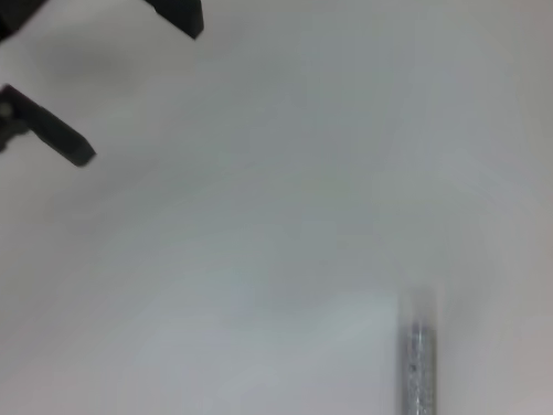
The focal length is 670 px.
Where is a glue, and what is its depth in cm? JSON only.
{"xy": [419, 384], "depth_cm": 28.2}
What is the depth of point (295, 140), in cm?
31.6
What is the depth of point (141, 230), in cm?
30.8
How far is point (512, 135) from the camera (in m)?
0.311
